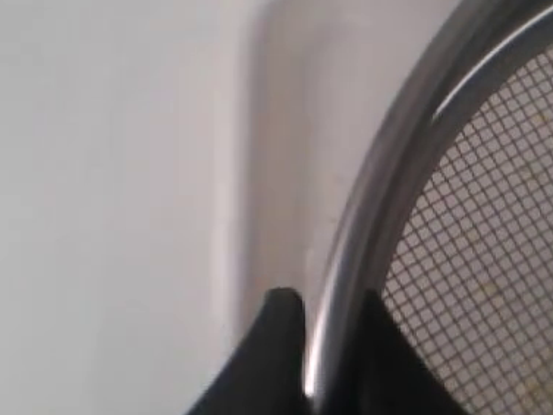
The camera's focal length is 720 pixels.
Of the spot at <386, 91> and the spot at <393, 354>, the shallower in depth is the spot at <393, 354>.
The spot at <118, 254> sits 18 cm from the camera.
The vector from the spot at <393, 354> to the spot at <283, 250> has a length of 9 cm.
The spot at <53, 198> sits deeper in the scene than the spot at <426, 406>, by 10 cm.
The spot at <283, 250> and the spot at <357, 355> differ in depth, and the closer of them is the spot at <357, 355>.
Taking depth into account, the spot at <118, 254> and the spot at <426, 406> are 12 cm apart.
